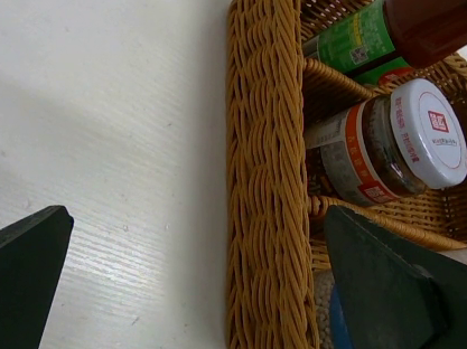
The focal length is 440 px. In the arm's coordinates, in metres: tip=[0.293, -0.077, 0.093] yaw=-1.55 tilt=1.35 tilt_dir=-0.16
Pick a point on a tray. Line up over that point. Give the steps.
Tray: at (269, 172)
Where the gripper would land: (96, 254)
Error right in the image ≈ 0.072 m
Error up in the image ≈ 0.046 m
Image right, in the arm's axes = (cos(yaw), sin(yaw)) = (cos(-1.55), sin(-1.55)) = (0.021, -1.000)
Image up, in the arm's axes = (-sin(yaw), cos(yaw)) = (1.000, 0.021)
Move = error right × image right + error up × image up = 0.072 × (0.021, -1.000) + 0.046 × (1.000, 0.021) = (0.048, -0.071) m
Target = tip + move = (0.293, -0.077) + (0.048, -0.071) = (0.341, -0.148) m
Distance to move = √(0.048² + (-0.071)²) = 0.086 m
Lined up before moving (within 0.02 m)? 0.086 ≥ 0.02, so no
